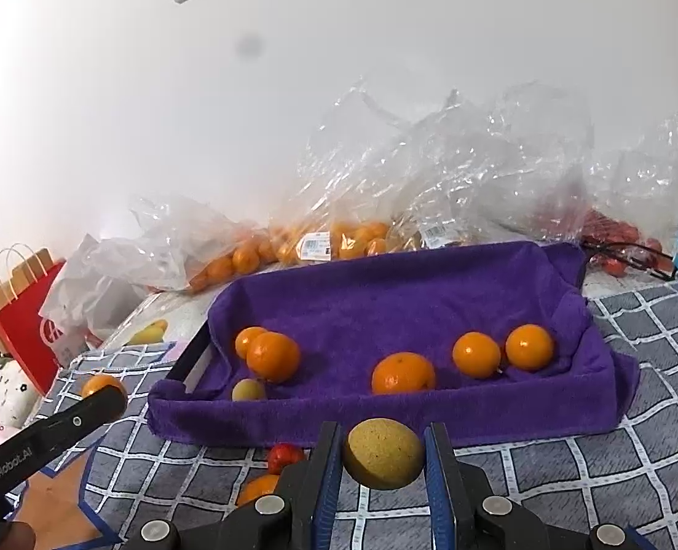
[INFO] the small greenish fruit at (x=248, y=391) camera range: 0.259 m
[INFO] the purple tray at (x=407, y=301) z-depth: 0.360 m
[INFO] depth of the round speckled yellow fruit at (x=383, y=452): 0.098 m
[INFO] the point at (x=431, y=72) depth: 0.450 m
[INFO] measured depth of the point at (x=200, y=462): 0.237 m
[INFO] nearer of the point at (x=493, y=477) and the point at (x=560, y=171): The point at (x=493, y=477)
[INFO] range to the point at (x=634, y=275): 0.300 m
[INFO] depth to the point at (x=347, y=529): 0.170 m
